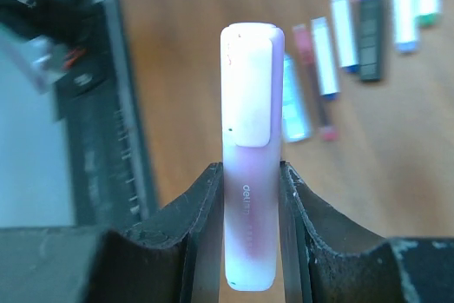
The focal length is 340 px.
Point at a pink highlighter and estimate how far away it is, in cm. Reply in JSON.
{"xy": [253, 46], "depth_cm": 11.8}
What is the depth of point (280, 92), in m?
0.128
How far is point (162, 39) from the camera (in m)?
0.438
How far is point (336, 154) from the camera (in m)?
0.309
